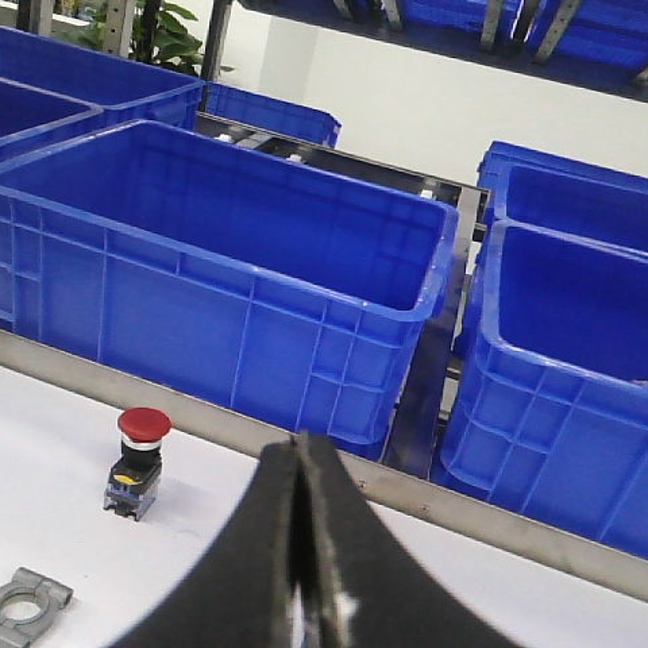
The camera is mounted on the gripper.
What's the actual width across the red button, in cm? 3.8 cm
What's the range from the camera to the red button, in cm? 48.6 cm
